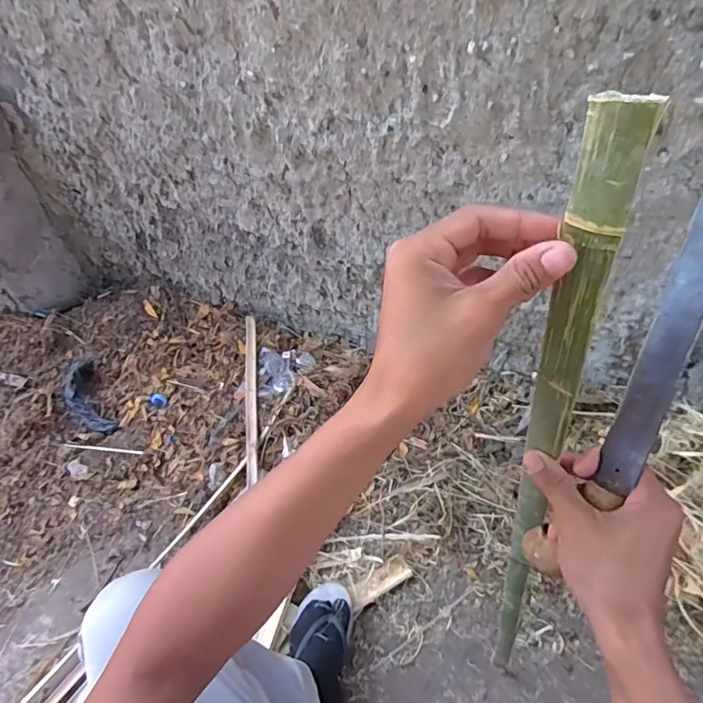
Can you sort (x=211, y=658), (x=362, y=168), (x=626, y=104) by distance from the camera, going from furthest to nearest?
(x=362, y=168)
(x=211, y=658)
(x=626, y=104)

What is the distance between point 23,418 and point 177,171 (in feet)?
2.222

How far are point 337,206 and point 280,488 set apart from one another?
775 millimetres

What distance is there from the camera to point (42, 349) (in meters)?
1.232

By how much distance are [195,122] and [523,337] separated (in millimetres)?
781

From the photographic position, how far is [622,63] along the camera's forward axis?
2.065ft

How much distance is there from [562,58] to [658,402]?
0.535 metres

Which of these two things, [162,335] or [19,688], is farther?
[162,335]

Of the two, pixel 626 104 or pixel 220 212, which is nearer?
pixel 626 104

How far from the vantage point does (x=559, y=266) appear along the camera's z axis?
0.810 ft

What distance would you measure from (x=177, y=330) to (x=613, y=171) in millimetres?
1208

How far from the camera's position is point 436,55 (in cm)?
70.9

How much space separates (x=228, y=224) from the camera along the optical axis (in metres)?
1.112

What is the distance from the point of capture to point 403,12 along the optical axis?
2.261ft

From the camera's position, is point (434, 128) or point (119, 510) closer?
point (434, 128)

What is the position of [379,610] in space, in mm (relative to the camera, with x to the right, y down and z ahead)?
(50, 455, 862)

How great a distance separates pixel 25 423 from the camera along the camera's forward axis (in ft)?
3.747

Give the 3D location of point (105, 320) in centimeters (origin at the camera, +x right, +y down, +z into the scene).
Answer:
(-64.2, -8.0, 127.9)

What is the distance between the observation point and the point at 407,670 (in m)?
0.802

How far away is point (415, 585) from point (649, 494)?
0.642m

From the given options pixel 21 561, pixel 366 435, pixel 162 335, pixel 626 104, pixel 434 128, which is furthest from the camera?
pixel 162 335

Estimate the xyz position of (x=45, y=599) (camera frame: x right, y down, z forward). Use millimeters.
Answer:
(-585, 474, 938)

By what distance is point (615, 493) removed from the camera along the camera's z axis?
0.353 metres
